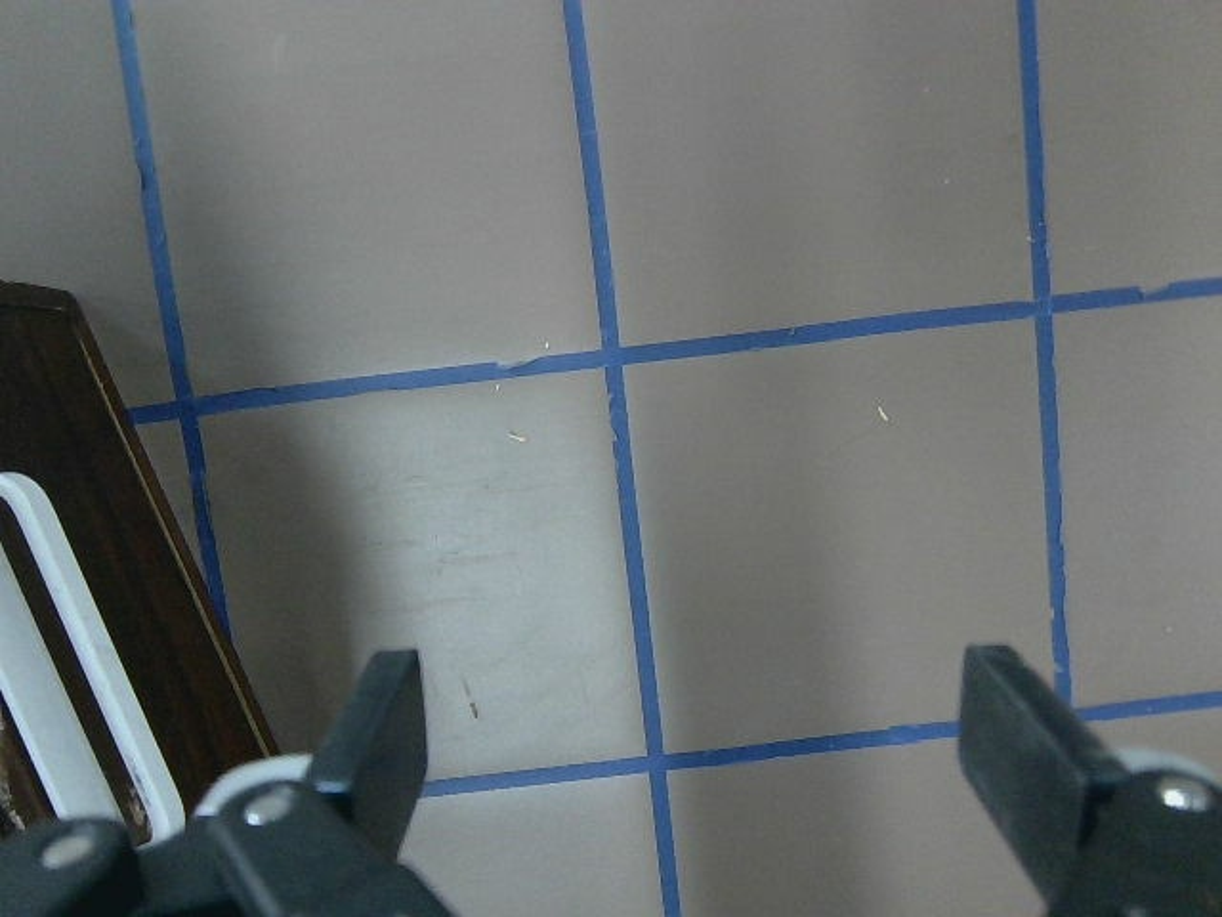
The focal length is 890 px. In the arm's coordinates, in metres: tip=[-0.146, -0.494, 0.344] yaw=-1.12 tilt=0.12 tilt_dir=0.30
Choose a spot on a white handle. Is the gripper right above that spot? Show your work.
White handle: pixel (44, 717)
Where the gripper would land: (651, 469)
Gap right in the image ≈ -0.230 m
Gap up in the image ≈ -0.071 m
Image right, in the arm's axes = (cos(yaw), sin(yaw)) = (cos(-1.12), sin(-1.12)) = (0.436, -0.900)
Image up, in the arm's axes = (-sin(yaw), cos(yaw)) = (0.900, 0.436)
Move = gap right × image right + gap up × image up = -0.230 × (0.436, -0.900) + (-0.071) × (0.900, 0.436) = (-0.164, 0.176) m
Goal = tip + move = (-0.146, -0.494) + (-0.164, 0.176) = (-0.310, -0.318) m
Distance to move = √((-0.164)² + 0.176²) = 0.241 m
Lined up (within 0.02 m)? 0.241 ≥ 0.02, so no
